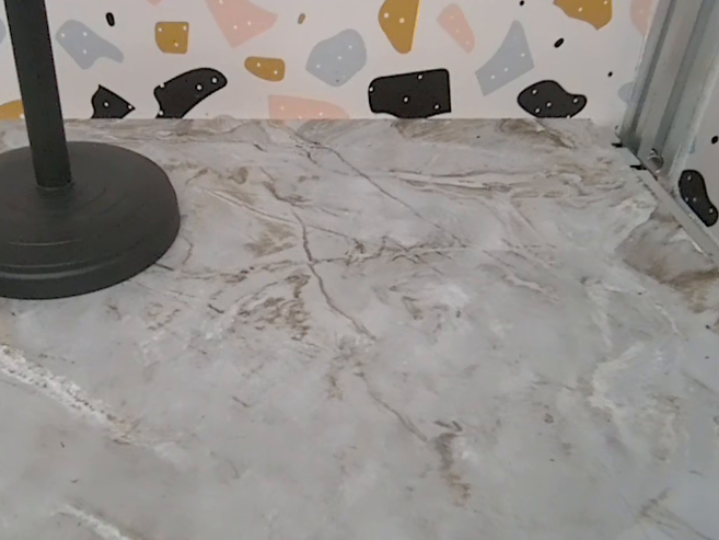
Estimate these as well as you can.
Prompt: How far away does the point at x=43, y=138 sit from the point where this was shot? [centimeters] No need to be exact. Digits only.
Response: 32

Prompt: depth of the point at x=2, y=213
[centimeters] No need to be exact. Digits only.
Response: 32

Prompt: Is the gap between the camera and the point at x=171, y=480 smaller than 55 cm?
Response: yes

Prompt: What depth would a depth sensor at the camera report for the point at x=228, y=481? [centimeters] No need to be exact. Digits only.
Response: 24

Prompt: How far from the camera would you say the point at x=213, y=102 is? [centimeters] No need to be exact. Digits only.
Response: 49

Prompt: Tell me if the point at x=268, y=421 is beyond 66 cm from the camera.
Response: no

